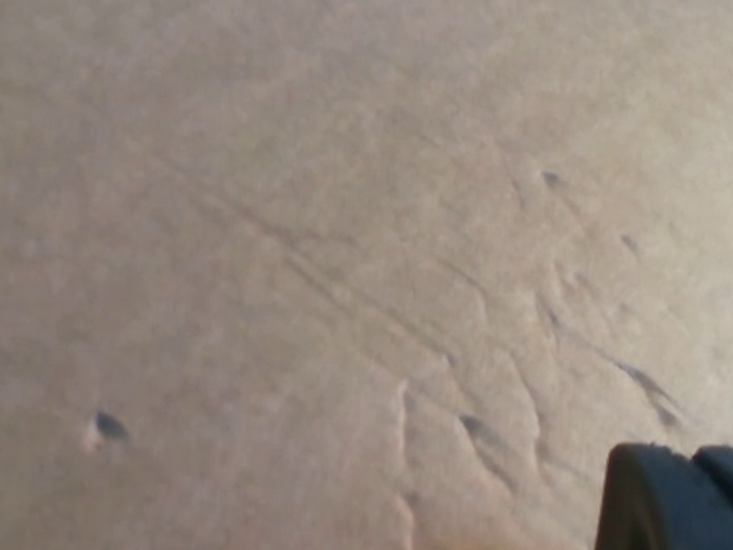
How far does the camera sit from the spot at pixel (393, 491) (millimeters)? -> About 114 millimeters
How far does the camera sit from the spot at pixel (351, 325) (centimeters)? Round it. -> About 13 centimeters
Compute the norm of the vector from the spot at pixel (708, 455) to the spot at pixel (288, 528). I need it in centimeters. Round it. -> About 5 centimeters
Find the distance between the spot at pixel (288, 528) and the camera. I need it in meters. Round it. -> About 0.11 meters
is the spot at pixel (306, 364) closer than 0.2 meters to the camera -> Yes
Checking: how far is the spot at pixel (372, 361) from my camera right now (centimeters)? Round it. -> About 13 centimeters
